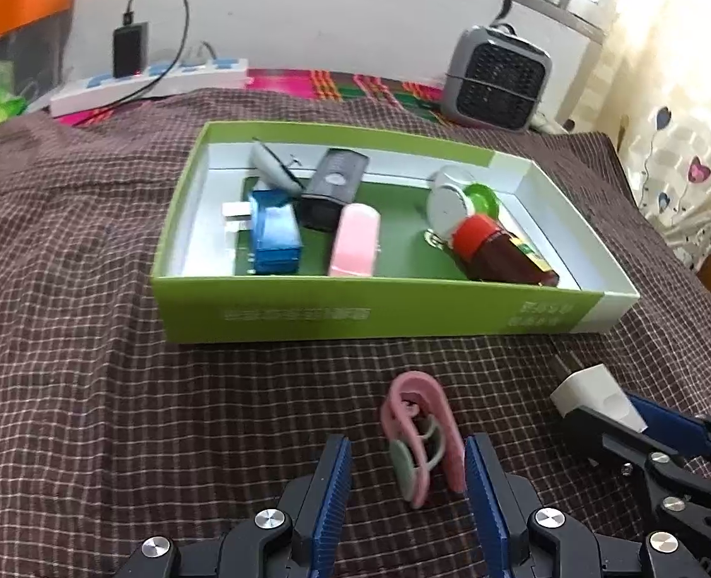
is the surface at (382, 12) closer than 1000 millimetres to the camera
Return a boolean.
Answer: True
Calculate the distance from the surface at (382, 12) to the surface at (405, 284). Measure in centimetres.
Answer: 54.9 centimetres
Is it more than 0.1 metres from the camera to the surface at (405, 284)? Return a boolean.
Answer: True
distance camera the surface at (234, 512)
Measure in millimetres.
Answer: 108 millimetres
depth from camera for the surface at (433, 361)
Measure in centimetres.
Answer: 16.4 centimetres
